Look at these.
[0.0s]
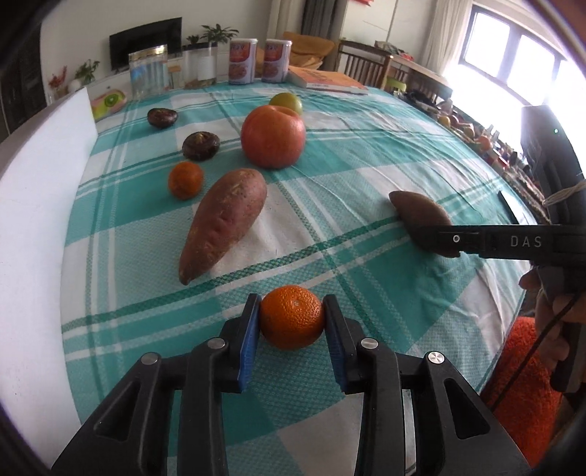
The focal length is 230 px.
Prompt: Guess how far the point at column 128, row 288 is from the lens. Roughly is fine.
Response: Approximately 12 centimetres

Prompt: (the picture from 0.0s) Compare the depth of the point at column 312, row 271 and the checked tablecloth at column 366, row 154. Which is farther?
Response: The checked tablecloth at column 366, row 154

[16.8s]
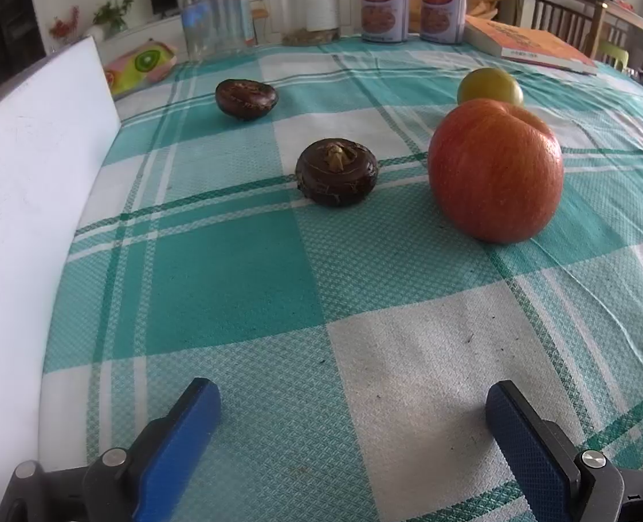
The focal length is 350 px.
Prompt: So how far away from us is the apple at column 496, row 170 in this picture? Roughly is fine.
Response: Approximately 12 centimetres

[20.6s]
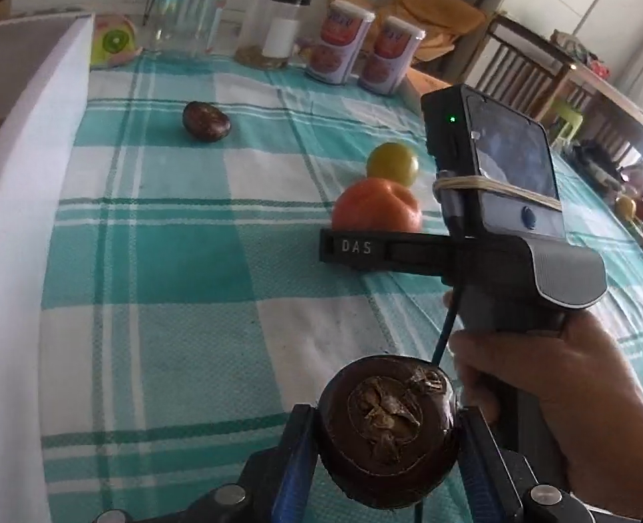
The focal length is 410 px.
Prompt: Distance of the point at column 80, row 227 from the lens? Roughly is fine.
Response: Approximately 25 centimetres

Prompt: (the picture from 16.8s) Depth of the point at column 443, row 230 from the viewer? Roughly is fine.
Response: Approximately 16 centimetres

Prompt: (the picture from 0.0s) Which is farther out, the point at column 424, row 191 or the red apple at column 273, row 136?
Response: The point at column 424, row 191

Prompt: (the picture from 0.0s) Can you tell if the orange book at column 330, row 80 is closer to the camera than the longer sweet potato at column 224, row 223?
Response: No

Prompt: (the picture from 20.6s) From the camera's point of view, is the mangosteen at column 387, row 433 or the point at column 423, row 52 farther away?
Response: The point at column 423, row 52

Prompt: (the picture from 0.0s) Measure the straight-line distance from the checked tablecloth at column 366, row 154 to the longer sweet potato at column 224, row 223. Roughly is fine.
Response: Approximately 23 centimetres

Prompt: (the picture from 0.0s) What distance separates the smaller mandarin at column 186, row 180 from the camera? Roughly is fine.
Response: Approximately 16 centimetres

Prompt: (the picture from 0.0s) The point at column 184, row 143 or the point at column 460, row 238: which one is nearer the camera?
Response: The point at column 460, row 238

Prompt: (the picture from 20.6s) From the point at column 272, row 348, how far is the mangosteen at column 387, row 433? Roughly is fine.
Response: Approximately 14 centimetres

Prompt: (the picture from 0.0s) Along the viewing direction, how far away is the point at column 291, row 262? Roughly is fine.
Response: Approximately 15 centimetres

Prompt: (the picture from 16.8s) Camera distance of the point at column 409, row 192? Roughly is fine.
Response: Approximately 18 centimetres

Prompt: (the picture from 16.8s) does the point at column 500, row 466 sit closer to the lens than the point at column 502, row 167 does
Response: Yes

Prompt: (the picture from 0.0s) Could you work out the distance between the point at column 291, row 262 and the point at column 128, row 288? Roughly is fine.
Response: Approximately 12 centimetres

